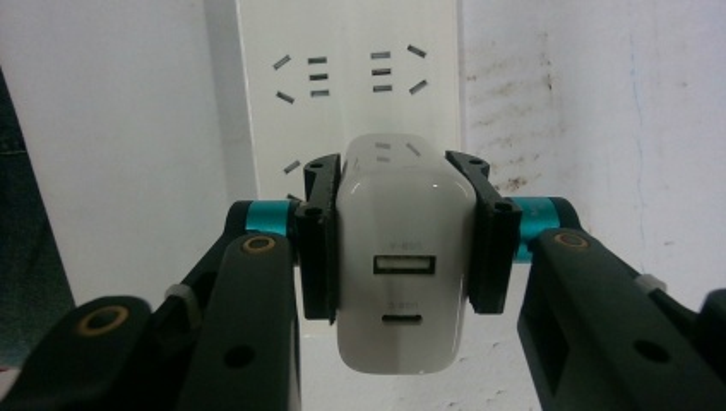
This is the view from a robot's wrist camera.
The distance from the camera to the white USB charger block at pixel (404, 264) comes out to 0.091 m.
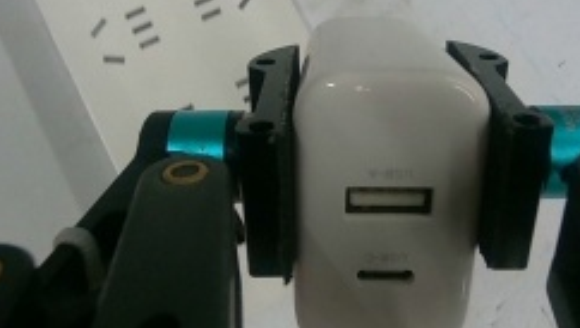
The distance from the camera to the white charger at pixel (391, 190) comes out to 0.091 m.
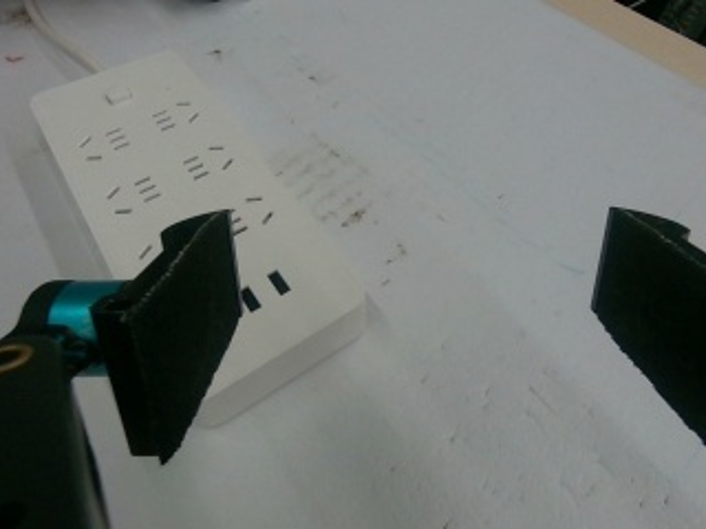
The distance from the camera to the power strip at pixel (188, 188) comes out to 0.236 m.
